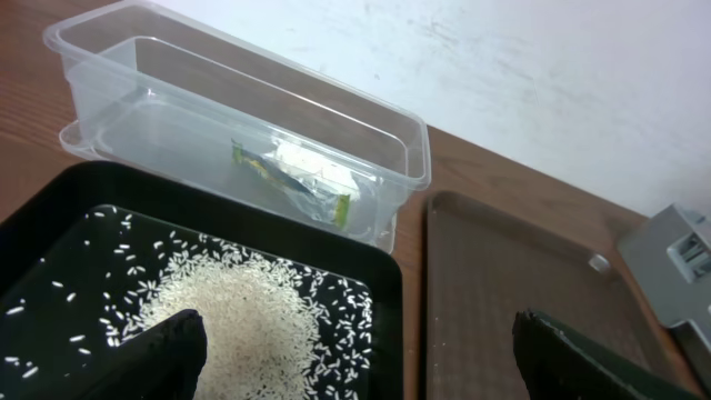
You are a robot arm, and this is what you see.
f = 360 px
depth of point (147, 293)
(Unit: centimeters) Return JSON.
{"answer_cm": 25.6}

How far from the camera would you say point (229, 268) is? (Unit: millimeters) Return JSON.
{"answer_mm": 294}

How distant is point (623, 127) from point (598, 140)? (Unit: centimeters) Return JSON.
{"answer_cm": 4.2}

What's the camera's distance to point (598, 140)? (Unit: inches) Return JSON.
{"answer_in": 25.0}

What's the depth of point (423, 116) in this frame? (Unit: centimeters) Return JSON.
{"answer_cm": 63.6}

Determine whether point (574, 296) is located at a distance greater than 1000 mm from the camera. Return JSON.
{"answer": false}

